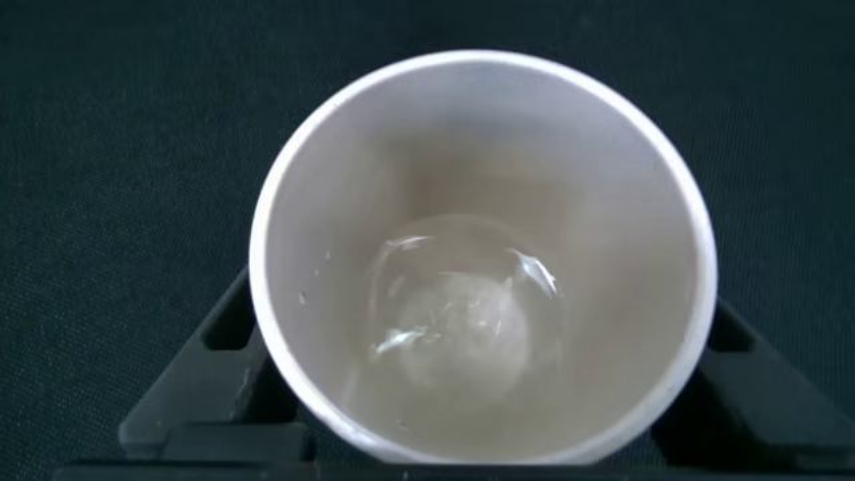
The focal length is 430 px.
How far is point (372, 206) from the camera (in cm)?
10.9
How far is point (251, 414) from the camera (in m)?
0.069
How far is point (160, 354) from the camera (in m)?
0.162
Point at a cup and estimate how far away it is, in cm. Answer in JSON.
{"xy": [478, 139], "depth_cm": 10.1}
